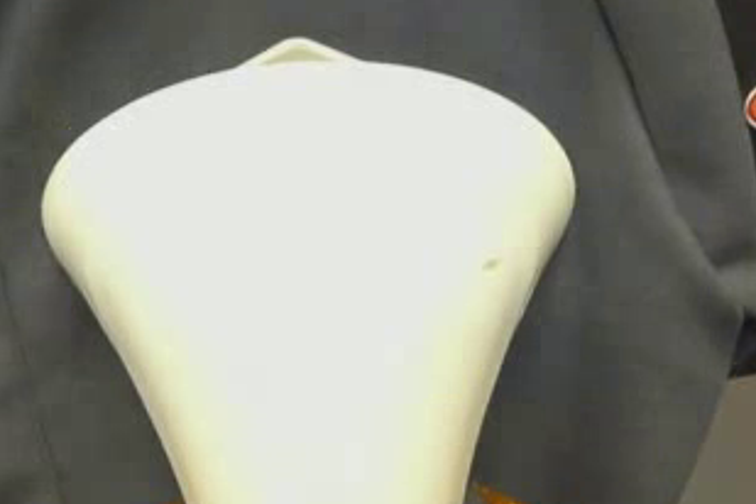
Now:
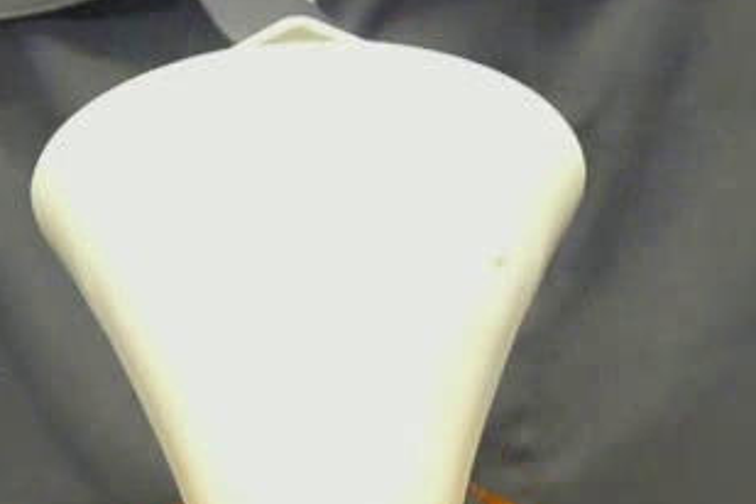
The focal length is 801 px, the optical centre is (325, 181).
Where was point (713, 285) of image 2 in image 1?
hidden
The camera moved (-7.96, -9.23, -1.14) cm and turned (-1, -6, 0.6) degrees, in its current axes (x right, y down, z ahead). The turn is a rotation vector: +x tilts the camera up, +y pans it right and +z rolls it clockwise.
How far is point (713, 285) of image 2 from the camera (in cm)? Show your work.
In image 1: hidden, so can't triangulate
Depth by eye ≈ 25.1 cm
